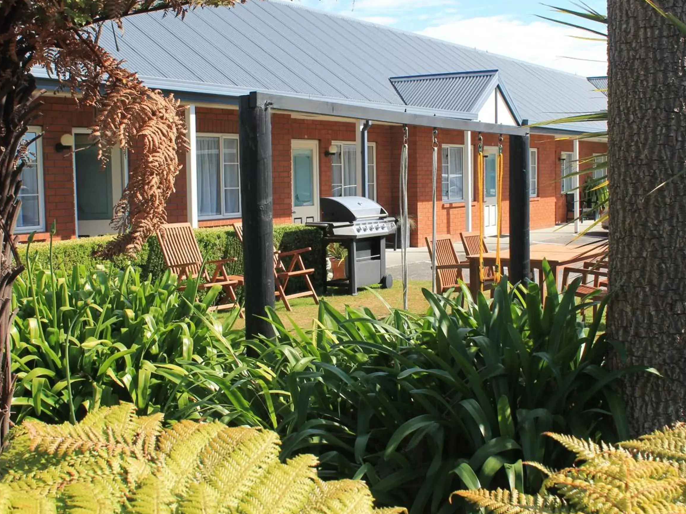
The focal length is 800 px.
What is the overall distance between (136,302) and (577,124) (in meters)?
21.6

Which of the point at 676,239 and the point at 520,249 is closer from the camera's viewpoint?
the point at 676,239

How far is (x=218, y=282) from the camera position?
32.7 ft

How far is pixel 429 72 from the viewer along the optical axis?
2192 centimetres

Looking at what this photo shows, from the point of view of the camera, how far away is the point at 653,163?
3502 millimetres

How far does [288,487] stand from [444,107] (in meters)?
16.6

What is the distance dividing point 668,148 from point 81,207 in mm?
12642

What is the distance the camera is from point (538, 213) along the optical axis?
24.9 meters

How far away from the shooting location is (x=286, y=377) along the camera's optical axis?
3.98m

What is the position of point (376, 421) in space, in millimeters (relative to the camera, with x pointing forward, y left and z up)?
(3645, -151, -745)

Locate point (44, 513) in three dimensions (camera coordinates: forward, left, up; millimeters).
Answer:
(1393, 516, -444)

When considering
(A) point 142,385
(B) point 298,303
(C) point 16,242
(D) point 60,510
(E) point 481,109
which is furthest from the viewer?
(E) point 481,109

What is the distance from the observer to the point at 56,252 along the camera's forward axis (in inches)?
372

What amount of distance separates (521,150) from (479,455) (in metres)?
4.39

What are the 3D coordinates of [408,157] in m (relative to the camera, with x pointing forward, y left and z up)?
(18.93, -1.55, 2.34)

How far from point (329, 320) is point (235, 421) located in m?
1.34

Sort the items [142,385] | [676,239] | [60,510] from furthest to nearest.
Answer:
1. [142,385]
2. [676,239]
3. [60,510]

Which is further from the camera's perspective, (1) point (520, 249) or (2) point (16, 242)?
(1) point (520, 249)

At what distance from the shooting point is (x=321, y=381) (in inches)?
145

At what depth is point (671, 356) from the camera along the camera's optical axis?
3.51 meters

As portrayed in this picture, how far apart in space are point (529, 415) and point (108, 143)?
6.29 ft

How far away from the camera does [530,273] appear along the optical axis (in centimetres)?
796

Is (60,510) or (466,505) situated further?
(466,505)
